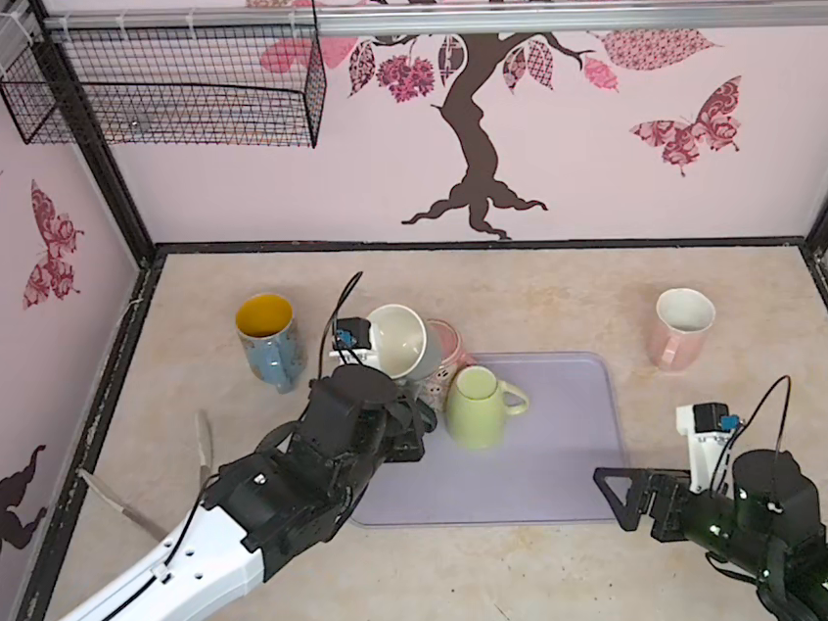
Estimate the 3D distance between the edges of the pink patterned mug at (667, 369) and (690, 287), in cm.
12.8
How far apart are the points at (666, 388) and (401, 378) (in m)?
0.474
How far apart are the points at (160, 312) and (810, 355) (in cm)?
103.8
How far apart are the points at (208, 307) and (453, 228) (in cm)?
43.4
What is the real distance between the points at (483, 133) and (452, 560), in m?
0.640
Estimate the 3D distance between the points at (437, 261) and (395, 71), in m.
0.332
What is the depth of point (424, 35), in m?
0.983
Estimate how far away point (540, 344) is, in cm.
111.2
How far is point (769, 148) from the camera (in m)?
1.160
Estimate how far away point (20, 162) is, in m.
0.862
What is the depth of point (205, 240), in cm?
129.4
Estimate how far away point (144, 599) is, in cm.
46.6
